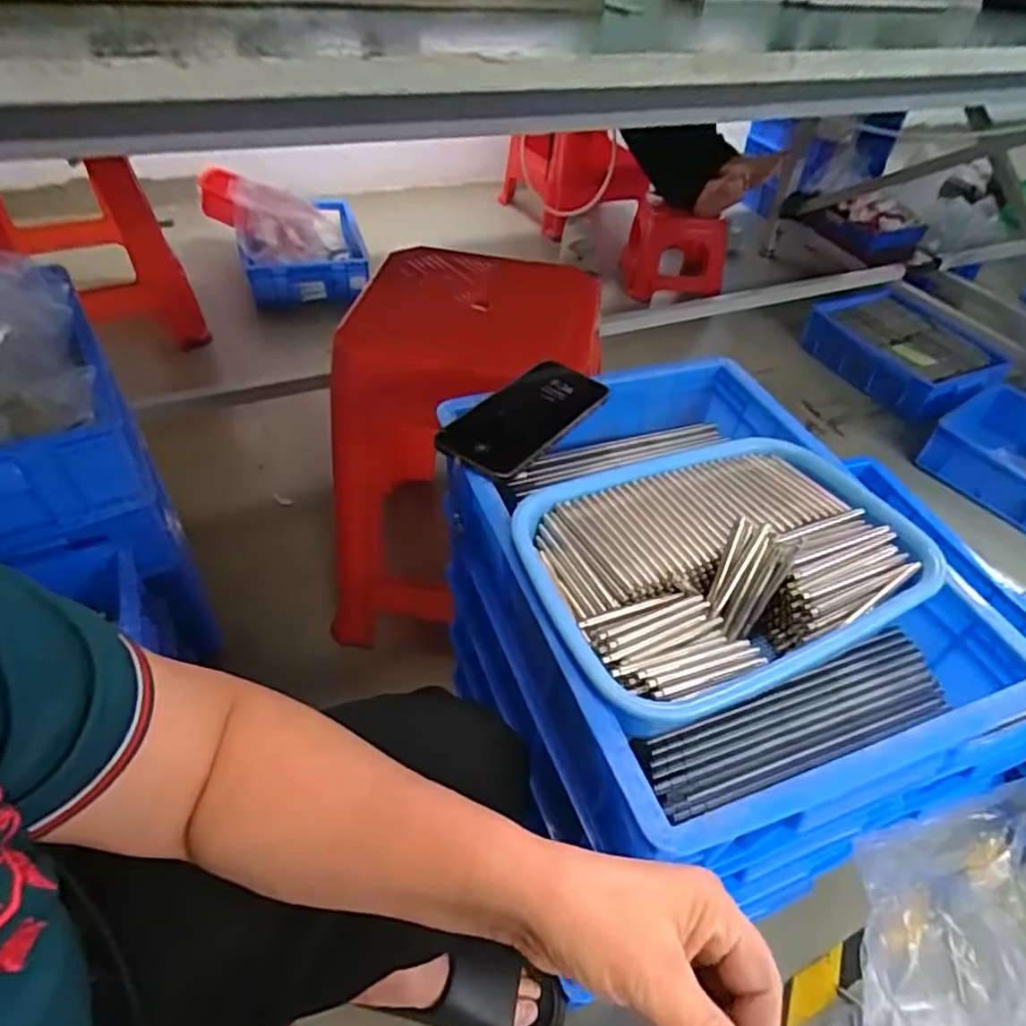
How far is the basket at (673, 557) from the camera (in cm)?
48.0
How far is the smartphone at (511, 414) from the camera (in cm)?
54.5
